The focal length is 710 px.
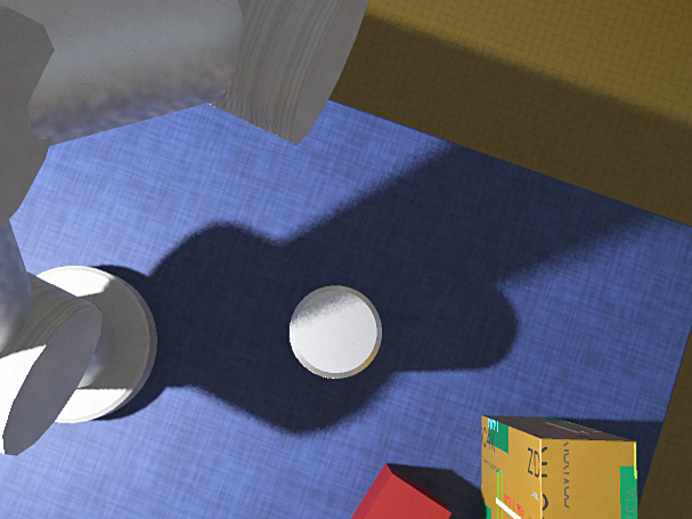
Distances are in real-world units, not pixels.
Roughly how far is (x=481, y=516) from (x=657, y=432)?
169mm

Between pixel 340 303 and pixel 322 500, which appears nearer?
pixel 340 303

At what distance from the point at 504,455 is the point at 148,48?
0.397 metres

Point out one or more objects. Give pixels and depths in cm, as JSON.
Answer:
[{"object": "block", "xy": [399, 509], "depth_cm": 55.0}, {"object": "can", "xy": [335, 332], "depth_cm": 49.9}]

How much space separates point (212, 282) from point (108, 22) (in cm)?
36.8

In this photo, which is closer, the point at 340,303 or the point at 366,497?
the point at 340,303

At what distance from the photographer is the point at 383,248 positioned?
632 millimetres

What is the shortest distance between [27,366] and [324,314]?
0.202m

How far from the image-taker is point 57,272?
58.4cm

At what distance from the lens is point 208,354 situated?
614 mm

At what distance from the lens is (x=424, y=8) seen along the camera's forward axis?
4.304ft

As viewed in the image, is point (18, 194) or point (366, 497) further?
point (366, 497)

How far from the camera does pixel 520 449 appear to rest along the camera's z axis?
49.6 cm

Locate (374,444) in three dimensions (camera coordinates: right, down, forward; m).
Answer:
(0.024, 0.159, 0.610)

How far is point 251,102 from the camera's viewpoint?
0.344 m

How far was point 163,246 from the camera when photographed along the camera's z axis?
62.5 cm

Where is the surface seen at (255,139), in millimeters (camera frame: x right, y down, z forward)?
(-82, -109, 640)

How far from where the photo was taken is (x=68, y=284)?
58.3cm
